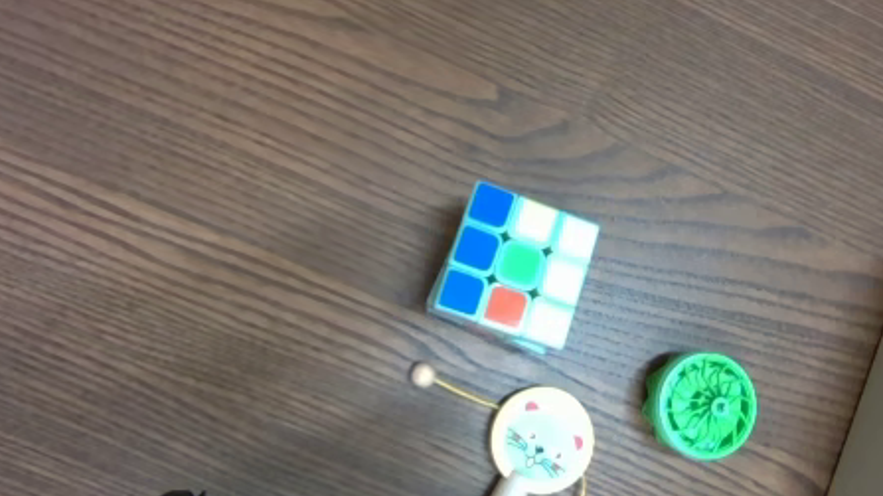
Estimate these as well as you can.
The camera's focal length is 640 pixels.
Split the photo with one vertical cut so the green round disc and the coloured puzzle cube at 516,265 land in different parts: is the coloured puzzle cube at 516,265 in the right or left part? left
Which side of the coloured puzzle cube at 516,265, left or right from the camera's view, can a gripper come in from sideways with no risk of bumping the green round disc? left
